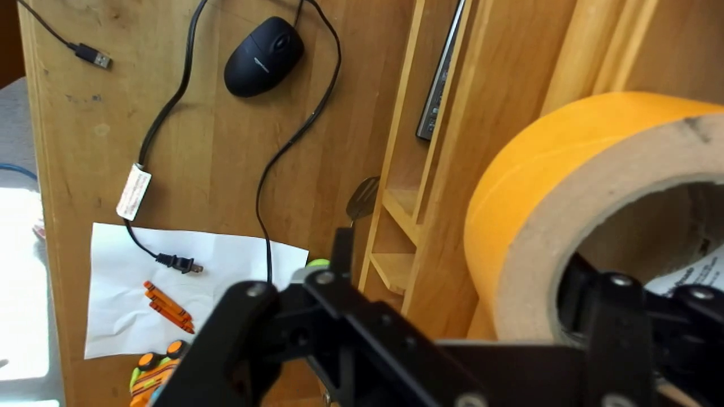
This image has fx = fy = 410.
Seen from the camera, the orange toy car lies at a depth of 24 inches.
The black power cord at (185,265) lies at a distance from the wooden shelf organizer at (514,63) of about 20 inches.
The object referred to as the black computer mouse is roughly 4 inches long.
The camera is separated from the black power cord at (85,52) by 17 inches.
